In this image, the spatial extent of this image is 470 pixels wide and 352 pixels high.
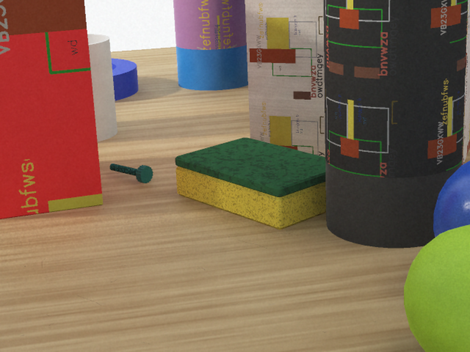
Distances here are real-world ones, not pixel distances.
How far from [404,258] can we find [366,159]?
0.06 meters

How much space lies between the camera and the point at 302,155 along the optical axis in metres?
0.57

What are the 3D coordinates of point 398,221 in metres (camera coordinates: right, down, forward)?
(0.087, 0.025, 0.488)

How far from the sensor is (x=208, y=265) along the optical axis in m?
0.48

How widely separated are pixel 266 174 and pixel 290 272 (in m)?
0.09

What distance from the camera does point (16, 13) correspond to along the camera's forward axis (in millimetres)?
531

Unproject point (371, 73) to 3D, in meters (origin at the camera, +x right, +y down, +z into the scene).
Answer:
(0.070, -0.052, 0.468)

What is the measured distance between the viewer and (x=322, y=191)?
541 millimetres

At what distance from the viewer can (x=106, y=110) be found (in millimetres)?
727

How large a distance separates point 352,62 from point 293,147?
19.5 centimetres

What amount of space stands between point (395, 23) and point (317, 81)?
0.19 m

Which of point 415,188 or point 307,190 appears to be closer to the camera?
point 415,188

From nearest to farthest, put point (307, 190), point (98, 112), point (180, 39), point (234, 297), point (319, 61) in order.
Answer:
point (234, 297) < point (307, 190) < point (319, 61) < point (98, 112) < point (180, 39)

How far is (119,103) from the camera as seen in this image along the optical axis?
2.800ft

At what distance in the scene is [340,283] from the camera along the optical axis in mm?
453

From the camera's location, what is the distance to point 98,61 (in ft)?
2.33

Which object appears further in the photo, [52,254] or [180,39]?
[180,39]

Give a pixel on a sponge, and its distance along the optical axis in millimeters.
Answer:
(255,181), 530 millimeters
